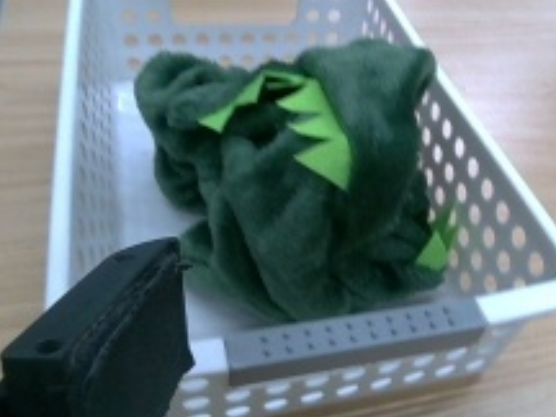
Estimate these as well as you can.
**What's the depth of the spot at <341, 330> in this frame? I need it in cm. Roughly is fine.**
16 cm

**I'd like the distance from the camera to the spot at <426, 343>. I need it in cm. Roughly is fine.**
17 cm

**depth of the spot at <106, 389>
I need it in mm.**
71 mm

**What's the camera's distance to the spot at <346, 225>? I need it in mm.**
189 mm

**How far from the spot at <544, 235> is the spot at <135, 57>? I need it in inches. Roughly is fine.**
10 in

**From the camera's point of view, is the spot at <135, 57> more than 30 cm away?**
yes

